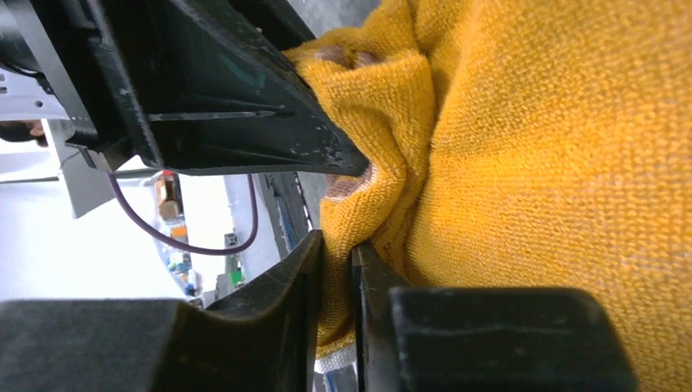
Say which is more distant from the camera: pixel (x=584, y=354) or pixel (x=530, y=77). Answer: pixel (x=530, y=77)
Tell me if pixel (x=568, y=88) is nearer to the camera than 40mm. Yes or no? Answer: No.
Is the camera closer to pixel (x=58, y=243) than to pixel (x=306, y=365)? Yes or no? Answer: No.
